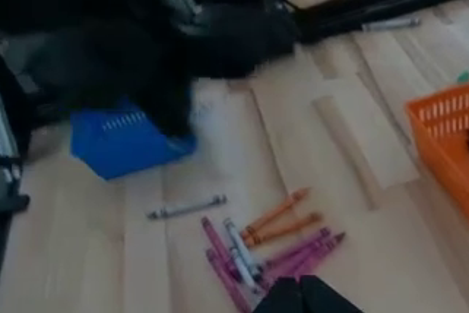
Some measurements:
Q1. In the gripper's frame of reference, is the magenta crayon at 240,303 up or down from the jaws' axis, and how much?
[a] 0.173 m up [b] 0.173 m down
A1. [b]

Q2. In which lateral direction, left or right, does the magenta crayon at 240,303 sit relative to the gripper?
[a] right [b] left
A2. [b]

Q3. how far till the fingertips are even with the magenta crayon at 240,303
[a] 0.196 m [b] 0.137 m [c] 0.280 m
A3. [c]

